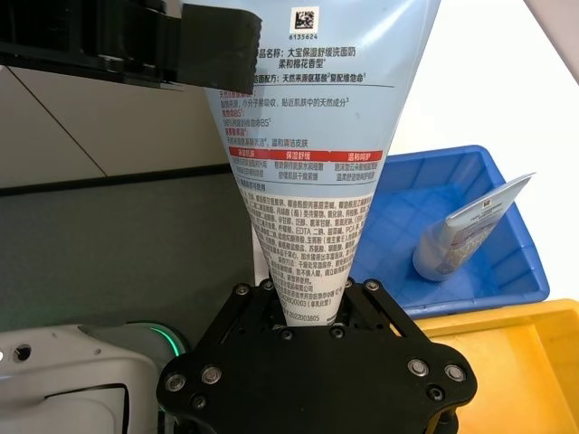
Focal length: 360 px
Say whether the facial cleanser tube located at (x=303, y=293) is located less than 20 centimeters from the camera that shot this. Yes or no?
Yes.

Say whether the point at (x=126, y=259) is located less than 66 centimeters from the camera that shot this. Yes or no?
No.

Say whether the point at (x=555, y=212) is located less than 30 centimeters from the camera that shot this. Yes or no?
No.

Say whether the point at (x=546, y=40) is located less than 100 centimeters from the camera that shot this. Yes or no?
Yes.

